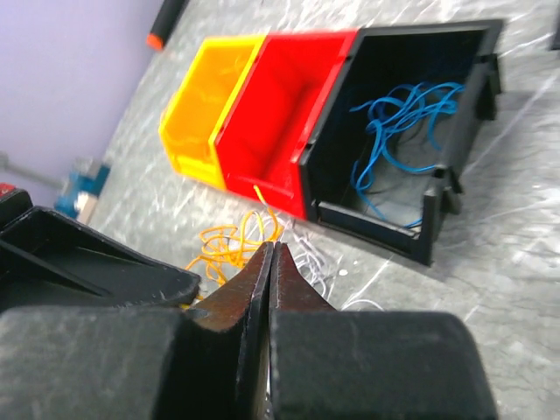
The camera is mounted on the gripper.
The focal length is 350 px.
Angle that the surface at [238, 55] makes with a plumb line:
8°
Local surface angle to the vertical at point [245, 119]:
2°
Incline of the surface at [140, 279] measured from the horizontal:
52°
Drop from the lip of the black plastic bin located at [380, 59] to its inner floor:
7.7 cm
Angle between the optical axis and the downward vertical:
40°
